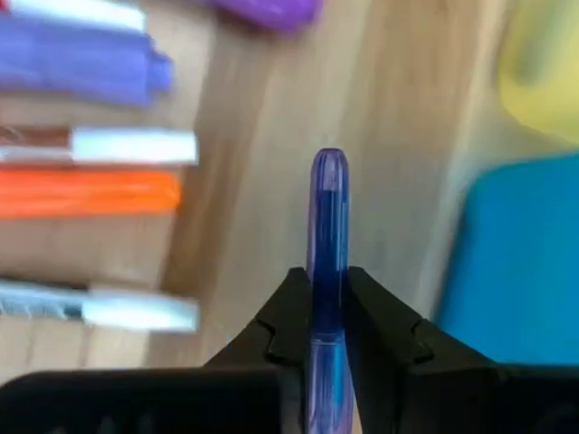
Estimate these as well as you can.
**Of the point at (448, 174) and the point at (146, 304), which one is farther from the camera?**
point at (448, 174)

**i need the depth for the point at (35, 76)
(Unit: cm) A rough figure will do. Digits only.**
10

**The point at (129, 365) to the point at (35, 76), how far (cm)? A rough figure will do. Digits only.**
9

**how far is it the point at (181, 88) to the point at (448, 174)
(Unit: cm) A rough figure will do. Digits only.**
10

**i need the depth for the point at (181, 88)
(Unit: cm) A rough figure will do. Digits only.**
12

**I'd like the distance from the camera to the point at (66, 187). (Unit: cm) A rough figure will do. Digits only.**
11

**Depth estimate for the point at (129, 365), please. (Unit: cm) A rough figure will do. Digits only.**
12

